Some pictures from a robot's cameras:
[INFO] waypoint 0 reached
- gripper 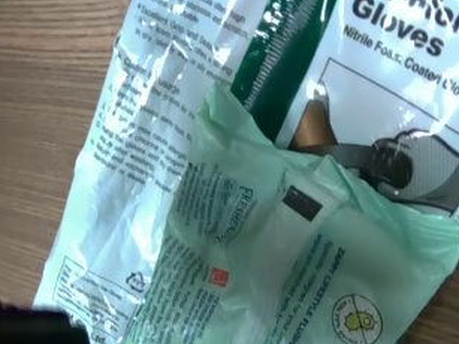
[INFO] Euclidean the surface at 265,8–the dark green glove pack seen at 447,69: 6 cm
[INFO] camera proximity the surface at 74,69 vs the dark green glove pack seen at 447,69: the dark green glove pack seen at 447,69
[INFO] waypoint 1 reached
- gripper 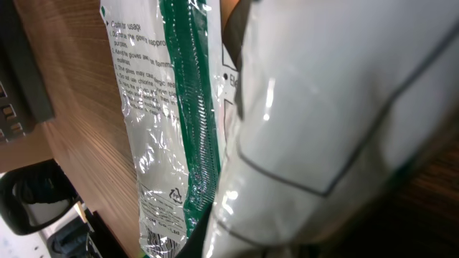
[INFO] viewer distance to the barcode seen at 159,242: 17 cm
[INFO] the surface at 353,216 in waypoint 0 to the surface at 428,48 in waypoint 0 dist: 5 cm
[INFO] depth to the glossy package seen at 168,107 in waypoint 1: 11 cm
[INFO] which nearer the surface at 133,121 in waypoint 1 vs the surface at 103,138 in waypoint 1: the surface at 133,121 in waypoint 1
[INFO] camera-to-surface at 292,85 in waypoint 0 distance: 14 cm
